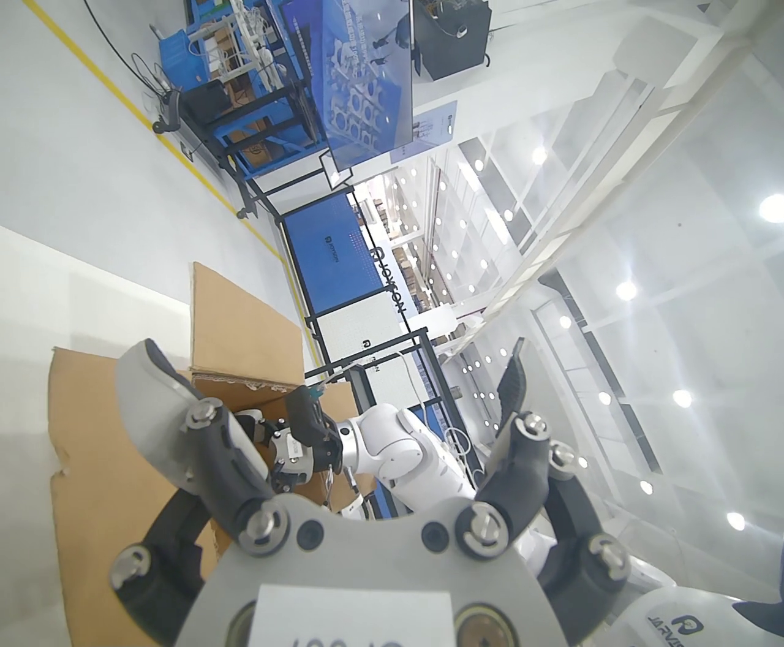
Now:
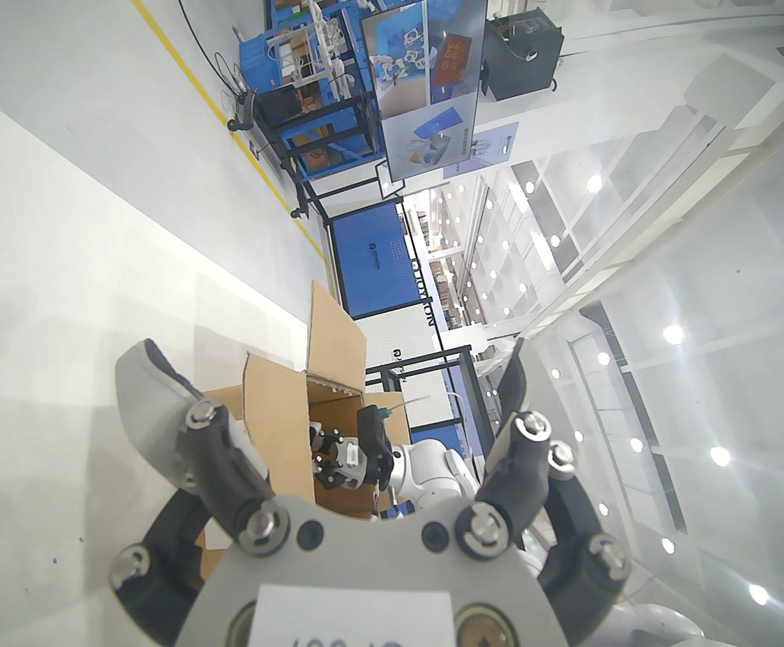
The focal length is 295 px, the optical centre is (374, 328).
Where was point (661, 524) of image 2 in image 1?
[637, 468]
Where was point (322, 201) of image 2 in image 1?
[270, 198]
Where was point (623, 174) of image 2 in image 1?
[564, 144]
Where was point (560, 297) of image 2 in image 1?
[519, 269]
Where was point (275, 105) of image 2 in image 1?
[203, 101]
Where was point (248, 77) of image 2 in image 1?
[171, 76]
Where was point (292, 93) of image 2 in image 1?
[219, 88]
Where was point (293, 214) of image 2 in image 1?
[239, 215]
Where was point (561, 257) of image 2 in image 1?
[516, 230]
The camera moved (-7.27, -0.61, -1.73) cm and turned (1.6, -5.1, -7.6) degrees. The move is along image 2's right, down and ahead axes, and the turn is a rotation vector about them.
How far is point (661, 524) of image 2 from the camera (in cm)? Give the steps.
Match in image 1: (637, 468)
Lens distortion: too large to triangulate
Depth by eye ≈ 398.7 cm
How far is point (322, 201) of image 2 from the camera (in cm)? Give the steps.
Match in image 1: (270, 198)
Lens distortion: small
With the camera's turn undone = (270, 198) rotated by (-1.6, 5.1, 7.6) degrees = (316, 200)
Disparity in x = 316 - 322 = -6 px, too small to triangulate
Depth by eye ≈ 366.6 cm
